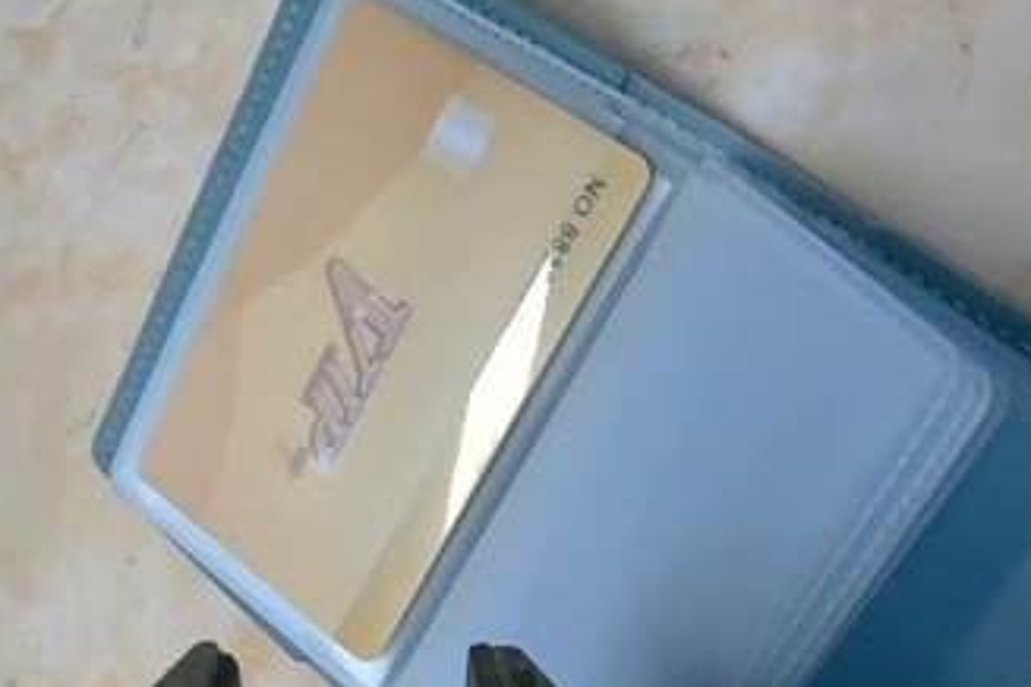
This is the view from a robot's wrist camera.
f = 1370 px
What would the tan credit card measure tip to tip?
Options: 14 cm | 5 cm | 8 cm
8 cm
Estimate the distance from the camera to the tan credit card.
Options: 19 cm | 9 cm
19 cm
